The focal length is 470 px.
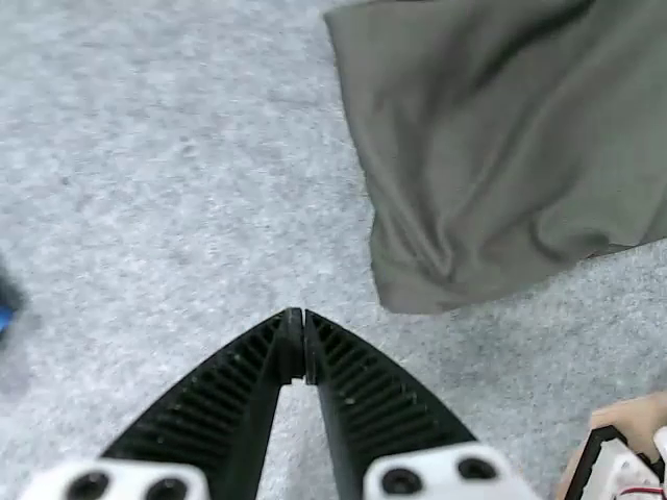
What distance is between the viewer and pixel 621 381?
275 mm

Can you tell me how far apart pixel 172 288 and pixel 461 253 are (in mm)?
165

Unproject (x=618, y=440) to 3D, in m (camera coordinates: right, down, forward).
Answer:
(0.174, 0.114, 0.276)

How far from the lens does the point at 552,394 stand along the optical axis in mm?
275

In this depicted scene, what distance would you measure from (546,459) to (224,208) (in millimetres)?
239

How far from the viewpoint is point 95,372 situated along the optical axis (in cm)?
28.9

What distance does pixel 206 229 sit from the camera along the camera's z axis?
0.266 m

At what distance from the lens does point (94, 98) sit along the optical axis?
25.3 centimetres

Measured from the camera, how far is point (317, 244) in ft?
0.869

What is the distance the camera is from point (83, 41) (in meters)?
0.247

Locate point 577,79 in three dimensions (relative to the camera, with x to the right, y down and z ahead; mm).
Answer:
(134, -86, 248)

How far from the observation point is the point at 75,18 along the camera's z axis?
0.245m

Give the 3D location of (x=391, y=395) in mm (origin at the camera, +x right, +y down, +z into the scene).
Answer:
(14, 30, 95)

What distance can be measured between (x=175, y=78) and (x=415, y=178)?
0.450 ft

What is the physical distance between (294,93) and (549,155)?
5.50 inches

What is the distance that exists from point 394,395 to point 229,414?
3.3 cm

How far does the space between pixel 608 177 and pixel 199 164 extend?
220mm

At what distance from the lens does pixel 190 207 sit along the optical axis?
0.263 m
